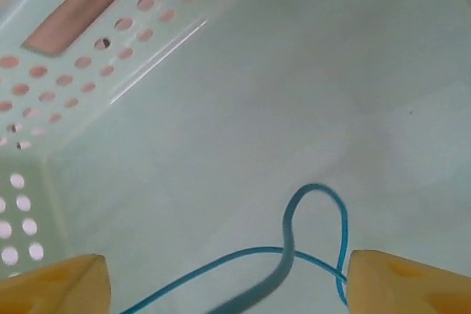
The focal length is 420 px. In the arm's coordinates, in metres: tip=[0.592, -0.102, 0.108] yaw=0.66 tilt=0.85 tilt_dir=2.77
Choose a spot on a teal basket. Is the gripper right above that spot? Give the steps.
Teal basket: at (338, 26)
Where the gripper would land: (336, 248)
Offset right in the picture ≈ 0.011 m
Offset up in the picture ≈ 0.090 m
Picture right, in the arm's axes = (cos(yaw), sin(yaw)) = (cos(0.66), sin(0.66)) = (0.790, 0.613)
Picture up, in the arm's axes = (-sin(yaw), cos(yaw)) = (-0.613, 0.790)
Move = offset right × picture right + offset up × picture up = 0.011 × (0.790, 0.613) + 0.090 × (-0.613, 0.790) = (-0.046, 0.078) m
Target = tip + move = (0.592, -0.102) + (-0.046, 0.078) = (0.546, -0.024) m
Distance to move = √((-0.046)² + 0.078²) = 0.091 m
Lined up (within 0.02 m)? 0.091 ≥ 0.02, so no
